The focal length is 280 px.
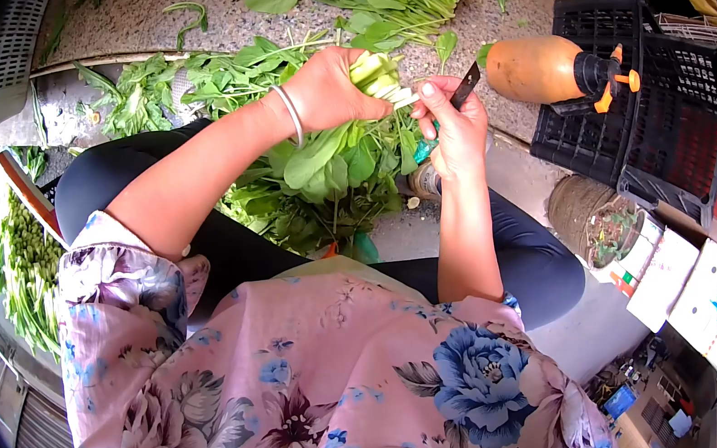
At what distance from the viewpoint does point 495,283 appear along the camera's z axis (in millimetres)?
311

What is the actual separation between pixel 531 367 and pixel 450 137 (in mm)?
216

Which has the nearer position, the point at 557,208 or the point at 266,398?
the point at 266,398

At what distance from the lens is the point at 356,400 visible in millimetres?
128

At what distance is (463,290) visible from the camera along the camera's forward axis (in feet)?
1.017

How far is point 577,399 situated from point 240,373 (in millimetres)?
219

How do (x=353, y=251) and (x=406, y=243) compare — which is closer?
(x=353, y=251)

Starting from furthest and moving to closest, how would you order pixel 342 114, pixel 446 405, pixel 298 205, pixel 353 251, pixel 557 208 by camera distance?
pixel 557 208 → pixel 353 251 → pixel 298 205 → pixel 342 114 → pixel 446 405

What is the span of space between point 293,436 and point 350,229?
416mm

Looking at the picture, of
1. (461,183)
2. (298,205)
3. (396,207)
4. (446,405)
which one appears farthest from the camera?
(396,207)

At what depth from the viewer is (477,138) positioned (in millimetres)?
257

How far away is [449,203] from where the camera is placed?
0.999ft

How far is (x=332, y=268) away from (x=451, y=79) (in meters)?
0.264

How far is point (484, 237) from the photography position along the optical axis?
0.968ft

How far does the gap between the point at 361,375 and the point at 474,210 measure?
213 mm

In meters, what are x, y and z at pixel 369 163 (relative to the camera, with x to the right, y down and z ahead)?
(0.018, -0.108, 0.489)

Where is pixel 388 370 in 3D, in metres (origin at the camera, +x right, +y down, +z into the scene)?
(0.018, 0.093, 0.160)

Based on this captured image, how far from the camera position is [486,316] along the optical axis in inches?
10.69

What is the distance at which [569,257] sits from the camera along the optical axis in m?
0.360

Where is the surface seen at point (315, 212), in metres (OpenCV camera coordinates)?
(-0.076, -0.020, 0.494)

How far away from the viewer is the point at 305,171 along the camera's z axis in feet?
1.020

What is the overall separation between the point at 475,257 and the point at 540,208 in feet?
2.482
